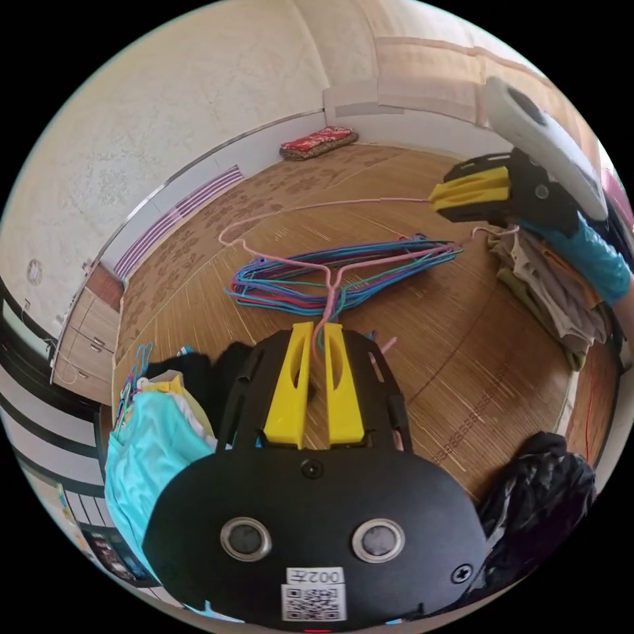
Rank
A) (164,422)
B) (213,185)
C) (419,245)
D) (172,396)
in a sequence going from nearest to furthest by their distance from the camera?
(164,422) → (172,396) → (419,245) → (213,185)

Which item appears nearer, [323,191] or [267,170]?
[323,191]

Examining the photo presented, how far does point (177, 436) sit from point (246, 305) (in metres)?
0.342

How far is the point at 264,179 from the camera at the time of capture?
109.4 centimetres

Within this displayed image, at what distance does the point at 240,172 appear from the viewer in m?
1.204

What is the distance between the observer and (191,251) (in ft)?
2.614

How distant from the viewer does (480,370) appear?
0.829 feet

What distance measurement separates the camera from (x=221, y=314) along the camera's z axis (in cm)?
48.4

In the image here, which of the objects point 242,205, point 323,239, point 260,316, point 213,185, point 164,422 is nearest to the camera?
point 164,422

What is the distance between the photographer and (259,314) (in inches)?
17.45

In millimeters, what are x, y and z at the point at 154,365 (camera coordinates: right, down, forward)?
(-467, 122, 395)

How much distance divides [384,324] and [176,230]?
5.600 ft

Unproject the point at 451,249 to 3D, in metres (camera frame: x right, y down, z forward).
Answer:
(0.269, -0.148, 0.309)

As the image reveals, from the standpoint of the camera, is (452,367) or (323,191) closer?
(452,367)

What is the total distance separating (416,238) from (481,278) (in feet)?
0.639

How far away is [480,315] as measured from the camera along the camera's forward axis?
0.300 metres

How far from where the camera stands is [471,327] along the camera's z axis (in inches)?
11.63

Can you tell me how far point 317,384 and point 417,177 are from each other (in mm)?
949

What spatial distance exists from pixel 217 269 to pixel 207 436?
22.37 inches

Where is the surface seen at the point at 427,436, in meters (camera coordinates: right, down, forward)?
(0.169, 0.178, 0.232)

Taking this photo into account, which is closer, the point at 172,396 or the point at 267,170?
the point at 172,396

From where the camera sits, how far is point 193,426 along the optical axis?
22.8 cm

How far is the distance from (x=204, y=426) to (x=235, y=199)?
1342 millimetres
